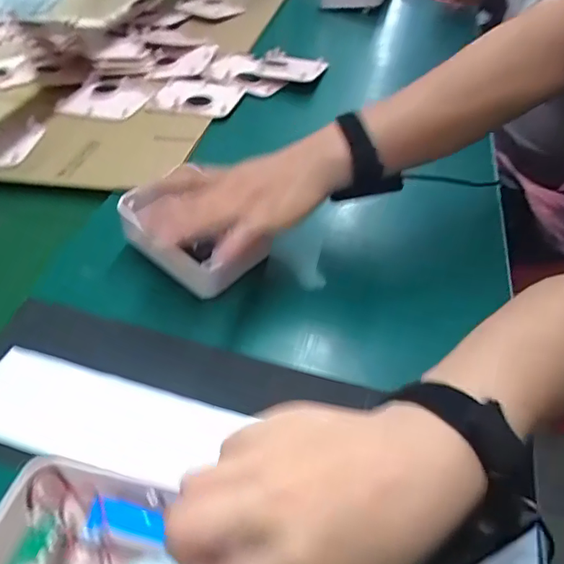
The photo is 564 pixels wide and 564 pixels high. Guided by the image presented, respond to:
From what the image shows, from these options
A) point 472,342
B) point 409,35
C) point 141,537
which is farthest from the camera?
point 409,35

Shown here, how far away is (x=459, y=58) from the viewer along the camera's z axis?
0.43 meters

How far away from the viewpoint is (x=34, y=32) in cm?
78.3

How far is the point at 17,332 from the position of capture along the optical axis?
1.410ft

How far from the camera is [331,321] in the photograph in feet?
1.84

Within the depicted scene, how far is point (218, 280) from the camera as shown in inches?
17.70

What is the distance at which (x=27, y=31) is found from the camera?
2.545 feet

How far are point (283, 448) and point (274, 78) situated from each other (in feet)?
2.19

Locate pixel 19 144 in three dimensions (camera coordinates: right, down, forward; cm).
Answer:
(-34.8, -18.2, 67.2)

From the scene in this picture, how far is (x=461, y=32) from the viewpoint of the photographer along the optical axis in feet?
3.66

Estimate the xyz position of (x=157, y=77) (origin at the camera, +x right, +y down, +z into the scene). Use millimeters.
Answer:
(-194, -319, 791)

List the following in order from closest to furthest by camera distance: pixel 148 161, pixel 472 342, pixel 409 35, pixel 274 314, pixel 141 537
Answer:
1. pixel 141 537
2. pixel 472 342
3. pixel 274 314
4. pixel 148 161
5. pixel 409 35

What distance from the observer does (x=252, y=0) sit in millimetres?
1048

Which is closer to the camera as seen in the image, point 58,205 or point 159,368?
point 159,368

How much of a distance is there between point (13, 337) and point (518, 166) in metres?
0.68

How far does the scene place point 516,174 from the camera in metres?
0.74

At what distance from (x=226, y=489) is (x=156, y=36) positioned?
33.12 inches

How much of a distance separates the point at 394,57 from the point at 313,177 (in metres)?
0.86

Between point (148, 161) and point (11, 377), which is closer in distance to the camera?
point (11, 377)

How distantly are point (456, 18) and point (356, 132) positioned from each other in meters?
0.81

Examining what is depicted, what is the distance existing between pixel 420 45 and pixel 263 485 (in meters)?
1.15

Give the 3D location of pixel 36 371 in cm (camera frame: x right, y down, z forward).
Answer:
(-19.8, 7.2, 40.9)
